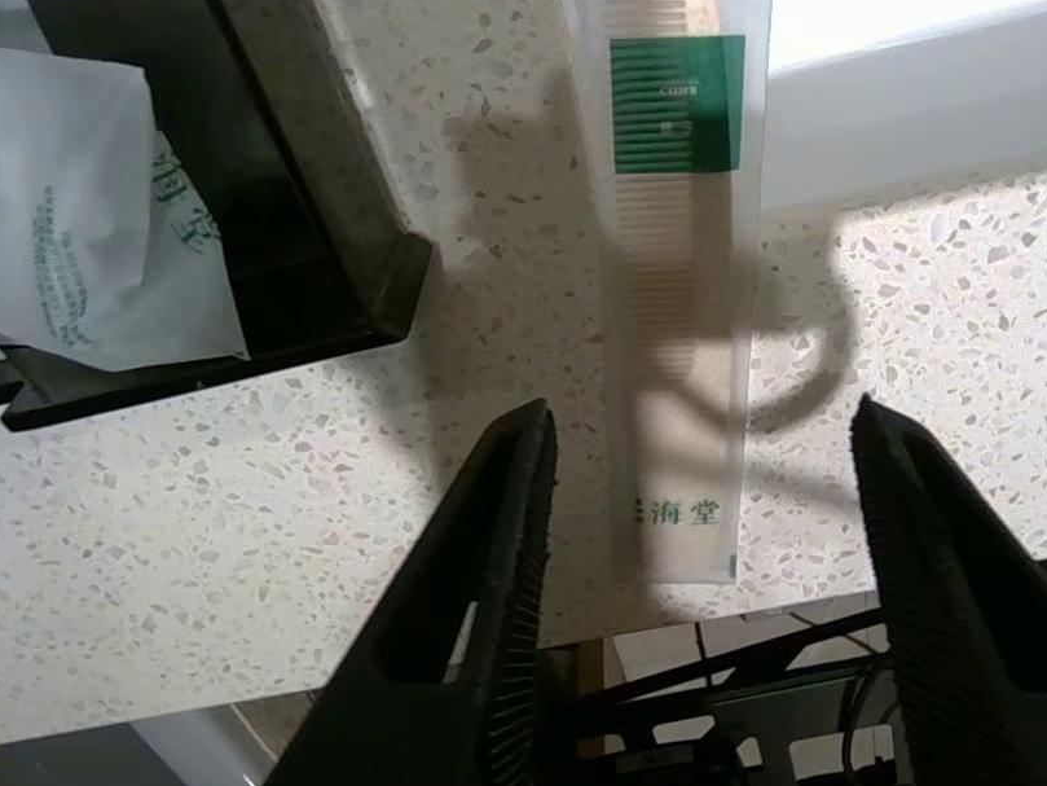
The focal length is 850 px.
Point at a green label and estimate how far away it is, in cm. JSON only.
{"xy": [680, 75], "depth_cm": 18.1}
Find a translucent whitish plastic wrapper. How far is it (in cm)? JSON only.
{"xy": [0, 146], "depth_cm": 15.1}
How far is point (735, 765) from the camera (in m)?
0.439
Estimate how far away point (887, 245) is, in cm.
20.8
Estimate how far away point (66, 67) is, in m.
0.142
